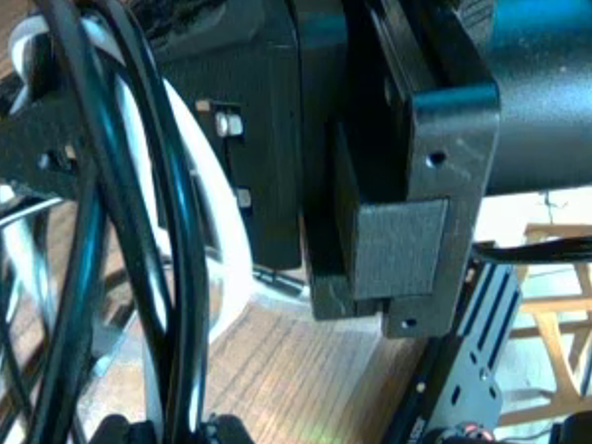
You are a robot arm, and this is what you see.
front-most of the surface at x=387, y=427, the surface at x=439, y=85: The surface at x=439, y=85.
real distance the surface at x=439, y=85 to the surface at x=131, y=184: 49 millimeters.
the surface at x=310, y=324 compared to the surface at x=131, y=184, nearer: The surface at x=131, y=184.
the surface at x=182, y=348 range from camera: 84 millimeters.
